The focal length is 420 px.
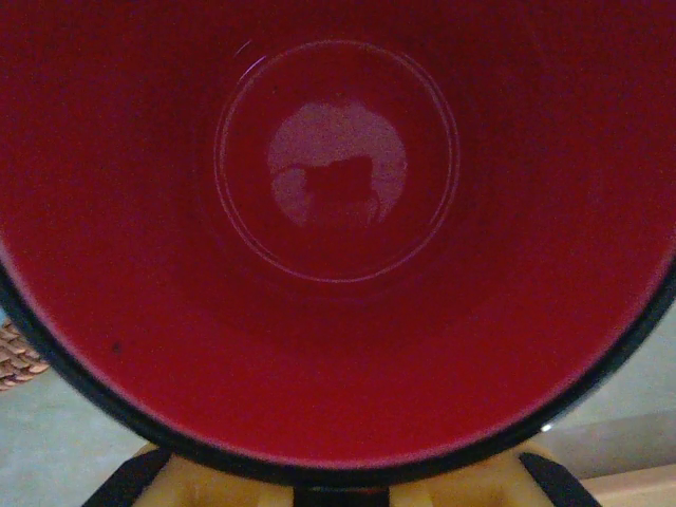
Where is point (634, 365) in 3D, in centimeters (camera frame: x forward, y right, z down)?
(14.4, 10.4, 3.9)

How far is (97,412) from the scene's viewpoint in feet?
0.477

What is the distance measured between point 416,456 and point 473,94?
89mm

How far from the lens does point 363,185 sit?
13.2cm

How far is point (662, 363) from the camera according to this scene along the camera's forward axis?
0.471 ft

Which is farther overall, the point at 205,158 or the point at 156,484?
the point at 205,158

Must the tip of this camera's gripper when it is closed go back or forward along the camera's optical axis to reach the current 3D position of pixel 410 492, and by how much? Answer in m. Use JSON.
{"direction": "back", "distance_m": 0.040}

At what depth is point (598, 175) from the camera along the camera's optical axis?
0.064 m

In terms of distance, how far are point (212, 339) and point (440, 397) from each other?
0.126ft

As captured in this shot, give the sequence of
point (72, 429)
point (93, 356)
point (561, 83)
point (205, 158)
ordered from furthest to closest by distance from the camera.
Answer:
point (72, 429)
point (205, 158)
point (561, 83)
point (93, 356)

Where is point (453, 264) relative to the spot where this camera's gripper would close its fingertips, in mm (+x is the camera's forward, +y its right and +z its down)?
(4, 27, -27)

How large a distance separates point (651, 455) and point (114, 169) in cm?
18.9

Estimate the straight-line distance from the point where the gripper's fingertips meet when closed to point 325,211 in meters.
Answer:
0.057

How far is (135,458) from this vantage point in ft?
0.207

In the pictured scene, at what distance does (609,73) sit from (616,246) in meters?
0.027

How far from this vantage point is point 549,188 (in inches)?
2.97

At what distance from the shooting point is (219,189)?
0.416ft

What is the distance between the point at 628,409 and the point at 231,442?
6.02 inches

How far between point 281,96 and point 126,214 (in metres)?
0.071

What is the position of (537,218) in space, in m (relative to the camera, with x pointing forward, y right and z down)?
(0.076, 0.037, -0.006)

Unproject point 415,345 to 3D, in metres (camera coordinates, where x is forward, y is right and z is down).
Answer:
(0.076, 0.014, 0.017)

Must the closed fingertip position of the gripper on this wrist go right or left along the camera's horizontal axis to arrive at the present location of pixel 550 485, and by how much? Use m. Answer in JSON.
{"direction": "right", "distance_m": 0.028}

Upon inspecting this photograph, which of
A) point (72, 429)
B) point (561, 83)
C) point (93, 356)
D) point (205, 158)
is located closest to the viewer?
point (93, 356)

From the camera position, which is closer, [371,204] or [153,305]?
[153,305]

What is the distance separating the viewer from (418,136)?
12.7 centimetres

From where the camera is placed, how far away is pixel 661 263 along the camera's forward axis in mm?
49
